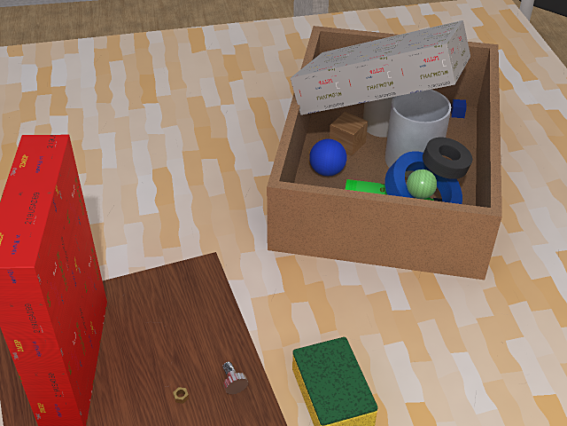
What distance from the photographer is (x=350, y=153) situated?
1.27 metres

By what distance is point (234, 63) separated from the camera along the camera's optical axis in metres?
1.46

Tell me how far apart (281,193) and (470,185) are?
33.7 centimetres

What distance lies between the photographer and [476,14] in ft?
5.21

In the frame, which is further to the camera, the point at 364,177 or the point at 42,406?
the point at 364,177

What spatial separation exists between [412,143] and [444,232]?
0.19 meters

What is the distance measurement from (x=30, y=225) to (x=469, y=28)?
1055 millimetres

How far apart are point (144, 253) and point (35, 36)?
2061 mm

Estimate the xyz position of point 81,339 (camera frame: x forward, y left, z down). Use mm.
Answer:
(908, 227, 142)

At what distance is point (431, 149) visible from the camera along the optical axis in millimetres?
1114

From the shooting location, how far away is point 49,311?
0.77 metres

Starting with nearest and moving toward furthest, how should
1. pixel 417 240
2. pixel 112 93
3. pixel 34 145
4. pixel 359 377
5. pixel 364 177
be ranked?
pixel 34 145 → pixel 359 377 → pixel 417 240 → pixel 364 177 → pixel 112 93

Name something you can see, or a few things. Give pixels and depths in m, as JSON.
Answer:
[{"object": "bolt", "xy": [234, 380], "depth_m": 0.938}, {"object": "sponge", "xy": [333, 384], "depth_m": 0.924}]

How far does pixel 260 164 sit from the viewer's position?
1259 millimetres

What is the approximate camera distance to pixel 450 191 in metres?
1.12

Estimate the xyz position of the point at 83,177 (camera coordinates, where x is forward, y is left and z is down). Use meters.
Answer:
(1.235, 0.306, -0.055)

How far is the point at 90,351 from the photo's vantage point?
953 millimetres

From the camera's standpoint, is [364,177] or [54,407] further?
[364,177]
